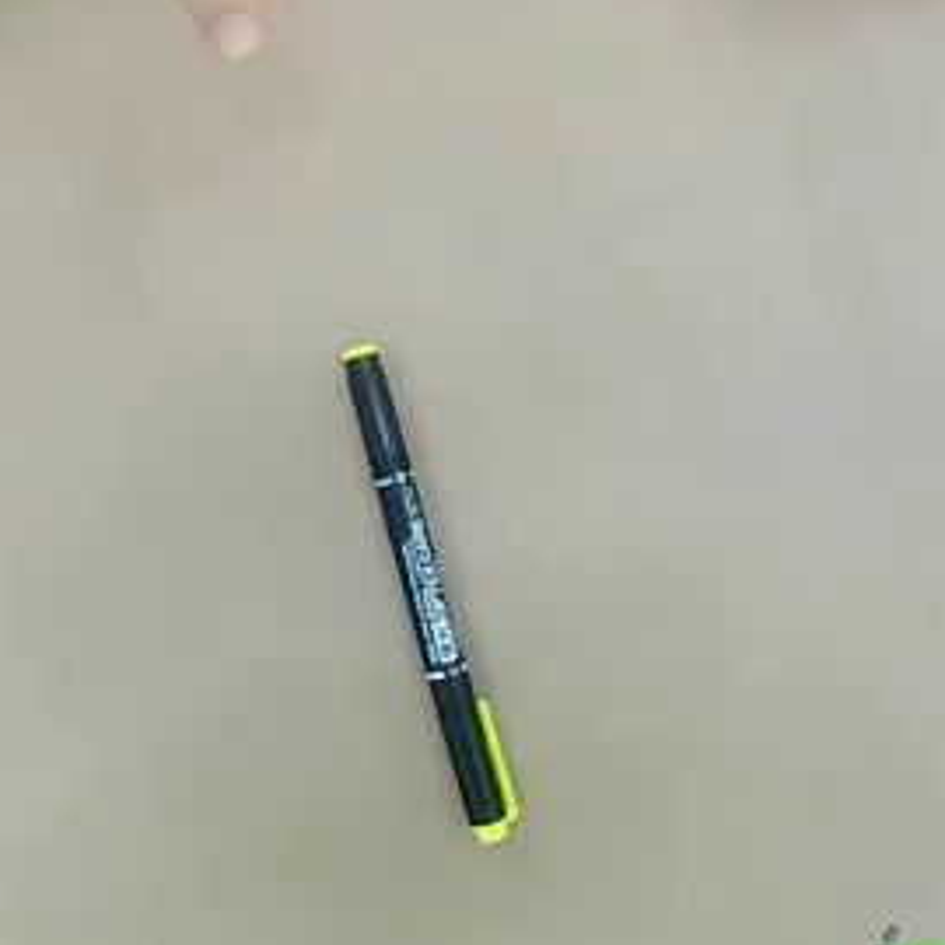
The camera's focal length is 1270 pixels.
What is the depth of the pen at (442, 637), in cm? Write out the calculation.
Physical span ≈ 13.3 cm
Endpoints: (360, 347), (500, 839)
Apparent span = sqrt((500 - 360)^2 + (839 - 347)^2) = 512 px
Depth = focal length * physical span / apparent span = 1270 * 13.3 / 512 = 33.0 cm
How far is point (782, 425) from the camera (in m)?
0.32
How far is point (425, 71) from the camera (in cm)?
30.8
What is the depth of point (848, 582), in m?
0.32
